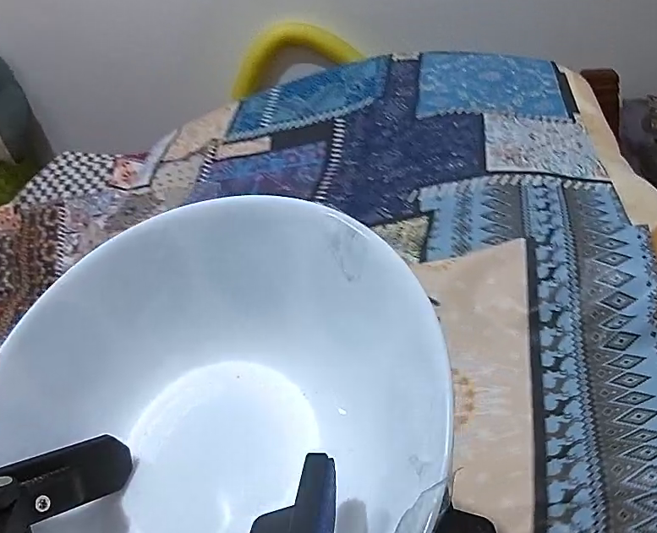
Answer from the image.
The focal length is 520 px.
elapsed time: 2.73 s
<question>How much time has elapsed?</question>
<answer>The elapsed time is 2.73 s.</answer>
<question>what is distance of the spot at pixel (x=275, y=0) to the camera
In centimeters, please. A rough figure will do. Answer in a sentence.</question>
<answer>Measured from the camera, the spot at pixel (x=275, y=0) is 130 cm away.</answer>
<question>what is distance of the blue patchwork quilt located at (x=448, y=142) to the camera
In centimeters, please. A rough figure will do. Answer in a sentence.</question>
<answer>Relative to the camera, the blue patchwork quilt located at (x=448, y=142) sits at a depth of 53 cm.</answer>
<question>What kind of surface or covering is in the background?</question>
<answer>A patchwork-patterned cloth in blue, beige and other colours covers the surface.</answer>
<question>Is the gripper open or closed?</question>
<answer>It looks open.</answer>
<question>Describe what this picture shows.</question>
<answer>A white bowl is seen up close with black gripper fingers at the bottom edge, in front of a patchwork-patterned cloth and a plain pale wall.</answer>
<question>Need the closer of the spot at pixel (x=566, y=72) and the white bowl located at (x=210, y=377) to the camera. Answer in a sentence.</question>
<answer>The nearer to the camera, of the spot at pixel (x=566, y=72) and the white bowl located at (x=210, y=377), is the white bowl located at (x=210, y=377).</answer>
